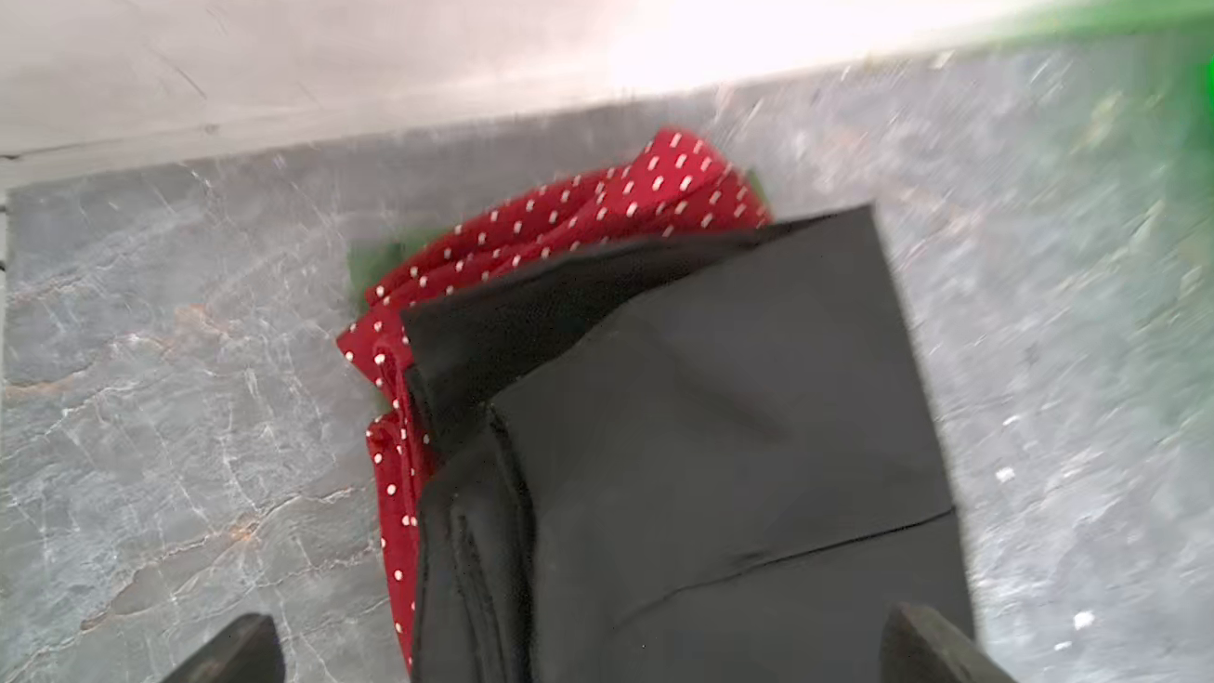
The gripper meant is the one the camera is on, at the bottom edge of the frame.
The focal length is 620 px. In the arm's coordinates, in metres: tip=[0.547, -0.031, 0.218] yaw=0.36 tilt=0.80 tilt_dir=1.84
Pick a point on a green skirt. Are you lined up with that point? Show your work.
Green skirt: pixel (369, 267)
Where the gripper would land if it went straight down: (556, 588)
Gap right in the picture ≈ -0.091 m
Gap up in the picture ≈ 0.135 m
Picture right, in the arm's axes = (cos(yaw), sin(yaw)) = (cos(0.36), sin(0.36)) = (0.936, 0.352)
Picture up, in the arm's axes = (-sin(yaw), cos(yaw)) = (-0.352, 0.936)
Move = gap right * picture right + gap up * picture up = -0.091 * (0.936, 0.352) + 0.135 * (-0.352, 0.936) = (-0.133, 0.094) m
Goal = tip + move = (0.547, -0.031) + (-0.133, 0.094) = (0.414, 0.063) m
Length of the move = sqrt((-0.133)^2 + 0.094^2) = 0.163 m
Lined up (within 0.02 m)? 0.163 >= 0.02, so no
